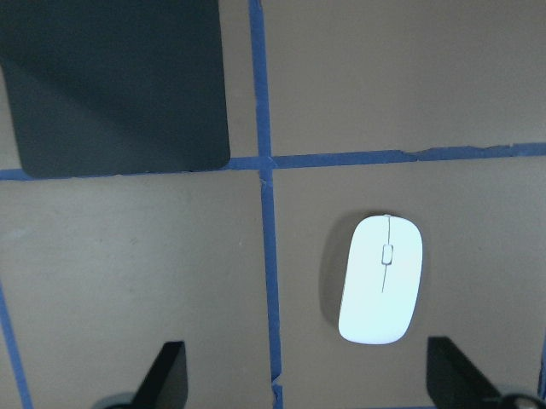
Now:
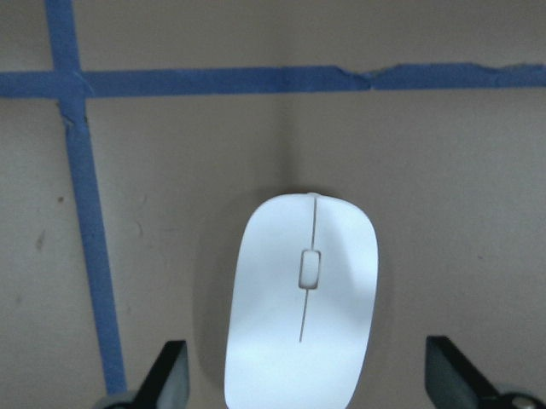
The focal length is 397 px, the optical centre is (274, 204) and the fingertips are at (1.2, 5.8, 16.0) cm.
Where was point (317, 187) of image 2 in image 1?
[389, 211]
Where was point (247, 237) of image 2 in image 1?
[354, 238]
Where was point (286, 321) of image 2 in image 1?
[374, 281]
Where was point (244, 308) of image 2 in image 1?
[352, 274]
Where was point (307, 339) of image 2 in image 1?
[385, 291]
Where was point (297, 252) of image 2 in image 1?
[380, 246]
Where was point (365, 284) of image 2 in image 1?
[416, 262]
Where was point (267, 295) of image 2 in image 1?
[364, 268]
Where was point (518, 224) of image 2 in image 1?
[500, 230]
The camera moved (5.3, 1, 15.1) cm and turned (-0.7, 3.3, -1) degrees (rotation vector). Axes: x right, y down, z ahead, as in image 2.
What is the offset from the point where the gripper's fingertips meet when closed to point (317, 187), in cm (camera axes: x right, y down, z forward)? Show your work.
Match in image 1: (389, 211)
Lens distortion: small
With the camera's turn undone = (389, 211) rotated by (0.7, -3.3, 1) degrees = (364, 208)
Parallax in x = 364 − 317 = 47 px
Pixels from centre = 364 − 274 = 90 px
Depth = (focal length × move right − pixels from centre × move ahead) / parallax = (397 × 5.3 − 90 × 15.1) / 47 = (2104.1 − 1359) / 47 = 745.1 / 47 = 15.9 cm
Right of the camera = (x − centre x) × depth / focal length = (317 − 274) × 15.9 / 397 = 1.7 cm
Down from the camera = (y − centre y) × depth / focal length = (187 − 204) × 15.9 / 397 = -0.7 cm
From the fingertips = (right, down, depth) − fingertips = (1.7, -0.7, 15.9) − (1.2, 5.8, 16.0) = (0.5, -6.5, -0.1) cm
Between the fingers? no
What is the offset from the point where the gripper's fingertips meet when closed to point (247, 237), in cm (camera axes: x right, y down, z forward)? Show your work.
Match in image 1: (354, 238)
Lens distortion: small
With the camera's turn undone = (354, 238) rotated by (0.7, -3.3, 1) degrees = (330, 234)
Parallax in x = 330 − 247 = 83 px
Pixels from centre = 330 − 274 = 56 px
Depth = (focal length × move right − pixels from centre × move ahead) / parallax = (397 × 5.3 − 56 × 15.1) / 83 = (2104.1 − 845.6) / 83 = 1258.5 / 83 = 15.2 cm
Right of the camera = (x − centre x) × depth / focal length = (247 − 274) × 15.2 / 397 = -1.0 cm
Down from the camera = (y − centre y) × depth / focal length = (237 − 204) × 15.2 / 397 = 1.3 cm
From the fingertips = (right, down, depth) − fingertips = (-1.0, 1.3, 15.2) − (1.2, 5.8, 16.0) = (-2.2, -4.5, -0.8) cm
Between the fingers? no
